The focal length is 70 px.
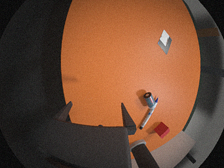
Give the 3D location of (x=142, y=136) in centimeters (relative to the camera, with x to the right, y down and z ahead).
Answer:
(13.8, 23.6, 25.7)

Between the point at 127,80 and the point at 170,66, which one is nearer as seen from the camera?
the point at 127,80

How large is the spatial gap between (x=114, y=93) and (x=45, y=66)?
1.635 feet

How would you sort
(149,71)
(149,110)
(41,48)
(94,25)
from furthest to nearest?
(41,48)
(149,110)
(149,71)
(94,25)

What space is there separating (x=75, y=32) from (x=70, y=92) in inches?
5.78

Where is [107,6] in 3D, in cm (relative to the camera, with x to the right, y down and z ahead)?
(-1.2, -21.6, 12.9)

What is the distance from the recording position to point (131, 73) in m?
0.183

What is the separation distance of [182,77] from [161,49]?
0.194 meters

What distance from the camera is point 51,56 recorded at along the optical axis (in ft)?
1.361

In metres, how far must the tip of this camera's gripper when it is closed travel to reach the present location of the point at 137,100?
0.134

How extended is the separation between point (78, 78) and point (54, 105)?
1.664ft

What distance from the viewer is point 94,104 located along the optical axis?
0.592ft

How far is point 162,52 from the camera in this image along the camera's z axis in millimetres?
189

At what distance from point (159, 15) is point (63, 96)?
0.917 metres

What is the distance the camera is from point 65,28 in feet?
0.408

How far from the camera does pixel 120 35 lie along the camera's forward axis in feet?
0.514

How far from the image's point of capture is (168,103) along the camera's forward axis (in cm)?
24.3

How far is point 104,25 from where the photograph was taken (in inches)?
5.63

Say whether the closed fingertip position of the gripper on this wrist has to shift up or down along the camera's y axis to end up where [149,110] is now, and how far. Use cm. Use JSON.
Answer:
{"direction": "down", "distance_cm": 5.7}

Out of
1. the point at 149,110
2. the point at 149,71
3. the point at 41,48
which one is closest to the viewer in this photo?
the point at 149,71

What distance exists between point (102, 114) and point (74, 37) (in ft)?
0.688

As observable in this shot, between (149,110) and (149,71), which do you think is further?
(149,110)

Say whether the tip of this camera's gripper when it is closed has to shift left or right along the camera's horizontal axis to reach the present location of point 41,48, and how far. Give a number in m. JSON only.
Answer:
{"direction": "left", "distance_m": 0.407}

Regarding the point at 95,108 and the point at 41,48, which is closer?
the point at 95,108

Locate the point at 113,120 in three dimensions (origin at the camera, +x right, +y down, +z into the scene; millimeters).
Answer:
(6, 106, 203)

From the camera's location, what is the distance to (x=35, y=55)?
9.30 inches

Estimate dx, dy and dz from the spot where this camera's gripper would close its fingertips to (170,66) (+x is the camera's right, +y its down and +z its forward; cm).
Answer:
(24.0, -9.7, 9.2)
